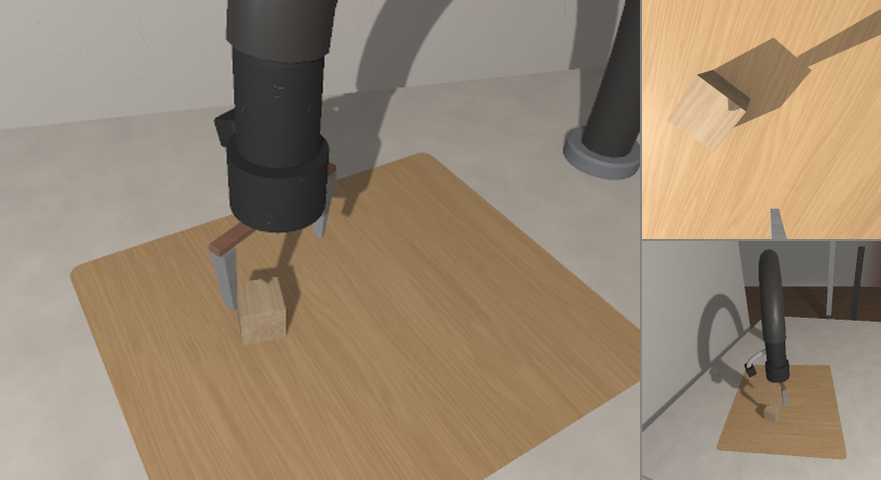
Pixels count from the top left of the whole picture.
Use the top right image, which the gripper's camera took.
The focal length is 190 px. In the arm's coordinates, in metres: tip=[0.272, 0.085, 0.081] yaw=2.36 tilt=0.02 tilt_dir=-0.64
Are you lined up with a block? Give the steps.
Block: at (709, 109)
Going straight down, the gripper lands at: (713, 131)
Gap right in the image ~ 0.011 m (measured parallel to the ground, though from here the point appears left of the landing spot)
Gap up in the image ~ 0.030 m
Image right, in the arm's axes = (cos(yaw), sin(yaw)) = (cos(2.36), sin(2.36)) = (-0.710, 0.704)
Image up, in the arm's axes = (-sin(yaw), cos(yaw)) = (-0.704, -0.710)
Move = gap right * image right + gap up * image up = 0.011 * (-0.710, 0.704) + 0.030 * (-0.704, -0.710) = (-0.029, -0.014) m
New position = tip + move = (0.272, 0.085) + (-0.029, -0.014) = (0.243, 0.071) m
Length of the move = sqrt((-0.029)**2 + (-0.014)**2) = 0.032 m
Lined up (within 0.02 m)? 0.032 >= 0.02, so no
